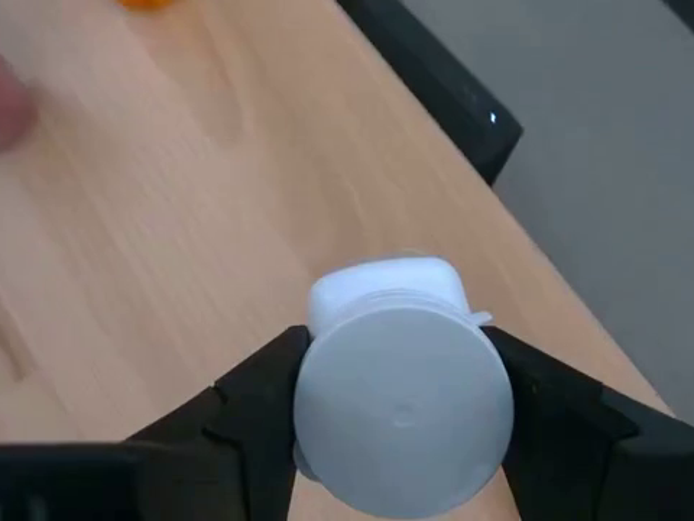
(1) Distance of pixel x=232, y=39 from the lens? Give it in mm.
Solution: 221
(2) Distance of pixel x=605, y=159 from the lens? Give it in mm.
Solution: 1065
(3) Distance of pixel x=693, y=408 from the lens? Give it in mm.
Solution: 990
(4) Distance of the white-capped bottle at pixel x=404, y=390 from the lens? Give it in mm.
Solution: 83
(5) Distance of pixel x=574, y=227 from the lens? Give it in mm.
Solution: 1049
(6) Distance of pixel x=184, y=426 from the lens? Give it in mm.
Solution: 62
